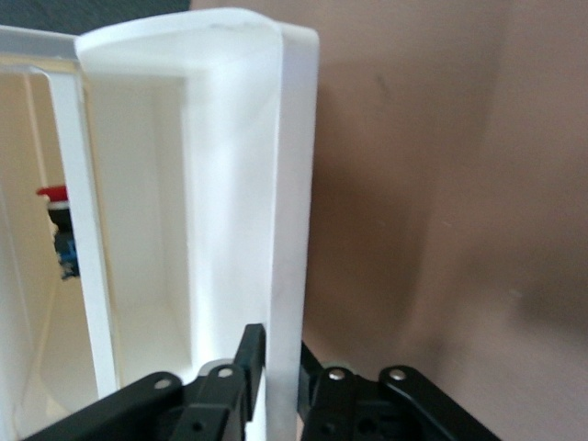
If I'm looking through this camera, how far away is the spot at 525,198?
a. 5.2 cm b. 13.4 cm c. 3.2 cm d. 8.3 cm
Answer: b.
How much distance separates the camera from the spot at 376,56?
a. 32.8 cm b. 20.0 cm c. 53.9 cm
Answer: b.
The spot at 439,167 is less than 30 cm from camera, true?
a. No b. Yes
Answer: b.
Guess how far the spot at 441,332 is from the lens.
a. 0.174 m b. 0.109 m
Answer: a.
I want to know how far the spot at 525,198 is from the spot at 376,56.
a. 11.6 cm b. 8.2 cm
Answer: a.
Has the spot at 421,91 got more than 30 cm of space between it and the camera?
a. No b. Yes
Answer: a.
